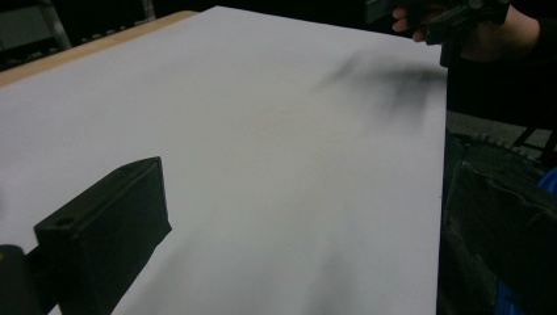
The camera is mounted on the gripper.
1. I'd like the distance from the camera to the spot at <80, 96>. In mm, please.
338 mm
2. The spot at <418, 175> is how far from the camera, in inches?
10.3 in
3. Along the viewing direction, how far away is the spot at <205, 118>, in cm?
31.5 cm
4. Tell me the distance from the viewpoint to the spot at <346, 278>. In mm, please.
185 mm
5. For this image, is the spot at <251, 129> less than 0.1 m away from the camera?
no
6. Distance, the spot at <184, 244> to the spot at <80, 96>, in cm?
25.9 cm
